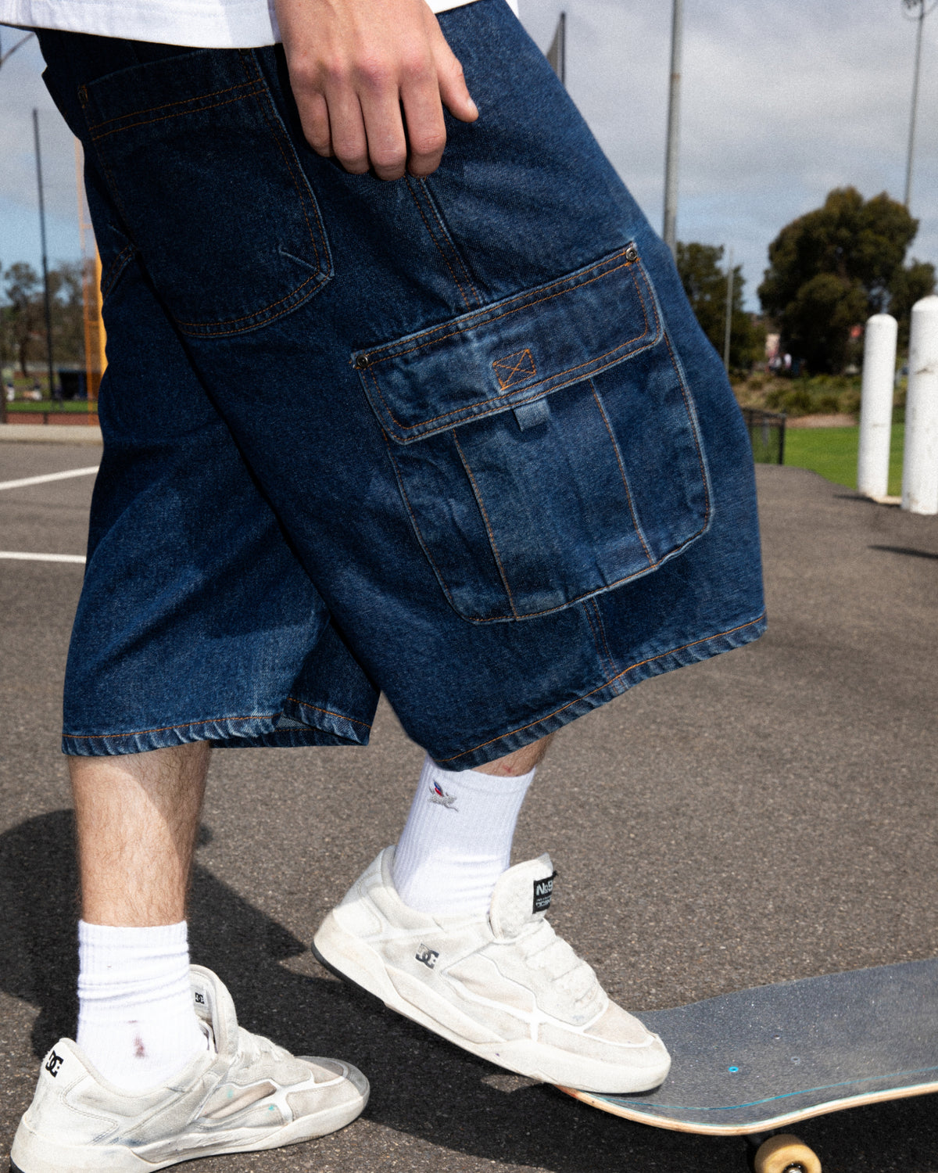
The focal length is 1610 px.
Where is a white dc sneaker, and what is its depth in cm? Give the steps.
Location: (492, 981)
Endpoints: (338, 907), (668, 1065)
Span in pixels = sqrt((668 - 338)^2 + (1065 - 907)^2) = 366 px
True span: about 29.3 cm
Depth = focal length * true span / span in pixels = 1610 * 29.3 / 366 = 128.9 cm
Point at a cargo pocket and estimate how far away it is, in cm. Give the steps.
Location: (545, 443)
Endpoints: (496, 618), (602, 260)
Span in pixels = sqrt((602 - 496)^2 + (618 - 260)^2) = 373 px
True span: about 27.3 cm
Depth = focal length * true span / span in pixels = 1610 * 27.3 / 373 = 117.8 cm
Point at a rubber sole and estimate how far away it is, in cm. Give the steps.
Location: (487, 1051)
Endpoints: (311, 949), (649, 1090)
Span in pixels = sqrt((649 - 311)^2 + (1090 - 949)^2) = 366 px
True span: about 28.8 cm
Depth = focal length * true span / span in pixels = 1610 * 28.8 / 366 = 126.7 cm
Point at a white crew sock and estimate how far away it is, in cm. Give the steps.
Location: (136, 1003)
Endpoints: (127, 929), (148, 1088)
Span in pixels = sqrt((148 - 127)^2 + (1088 - 929)^2) = 160 px
True span: about 11.9 cm
Depth = focal length * true span / span in pixels = 1610 * 11.9 / 160 = 119.7 cm
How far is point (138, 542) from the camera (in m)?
1.221
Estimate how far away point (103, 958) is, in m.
1.195
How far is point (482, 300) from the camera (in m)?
1.142
